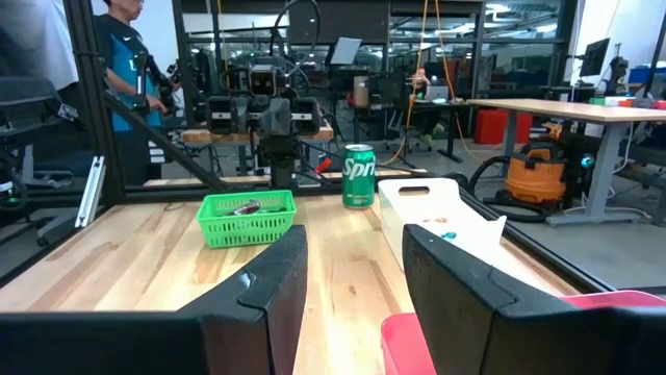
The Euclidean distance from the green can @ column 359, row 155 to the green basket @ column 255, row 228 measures 243mm.
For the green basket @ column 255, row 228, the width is 141mm.
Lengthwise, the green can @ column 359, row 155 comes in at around 123mm.
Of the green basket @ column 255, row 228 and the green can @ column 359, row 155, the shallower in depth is the green basket.
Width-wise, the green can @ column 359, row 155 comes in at 63mm.
